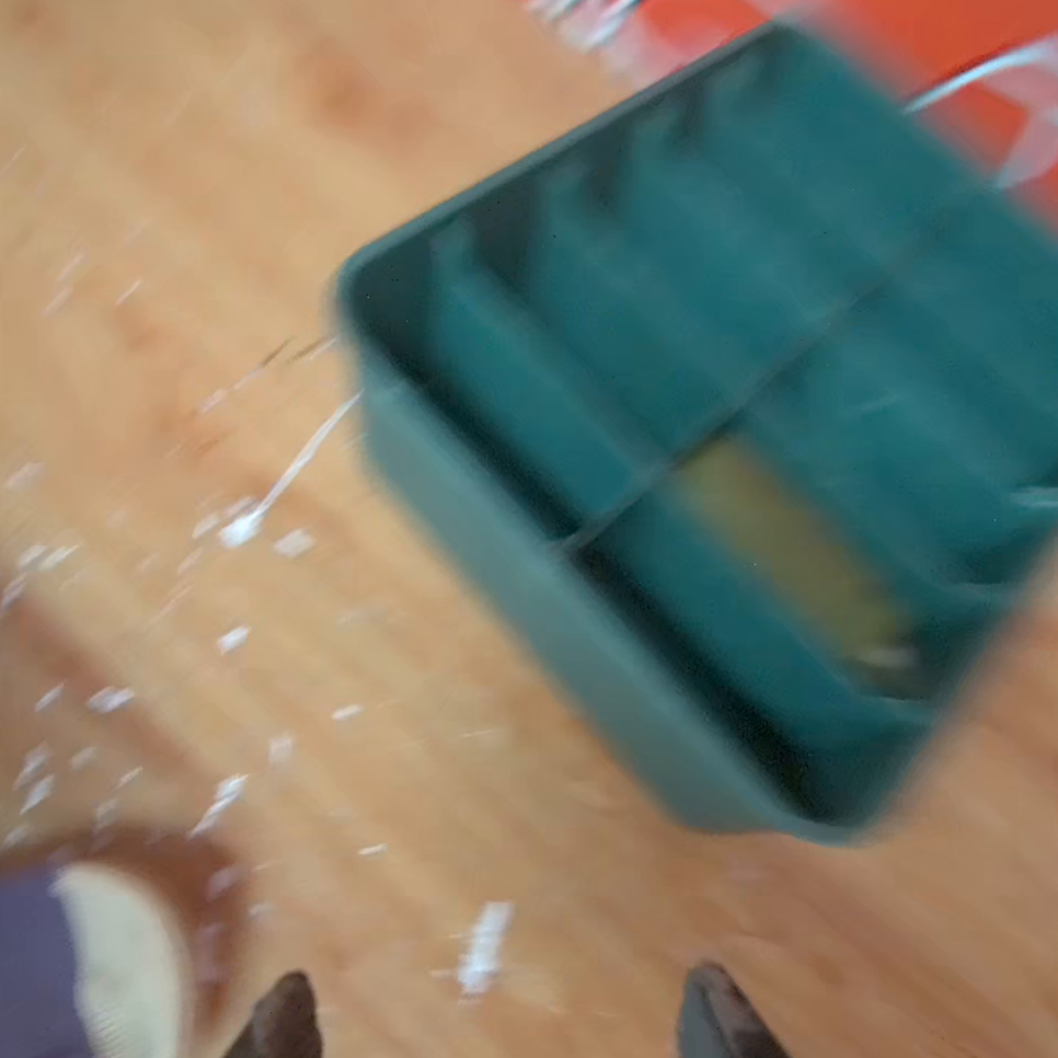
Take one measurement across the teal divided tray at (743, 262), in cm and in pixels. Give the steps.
True size ~ 23.6 cm
Opposite edges: (488, 179), (989, 640)
Size in pixels = sqrt((989 - 488)**2 + (640 - 179)**2) = 681 px
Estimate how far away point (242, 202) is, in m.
0.36
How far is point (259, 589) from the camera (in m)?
0.29
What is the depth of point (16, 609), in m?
0.27
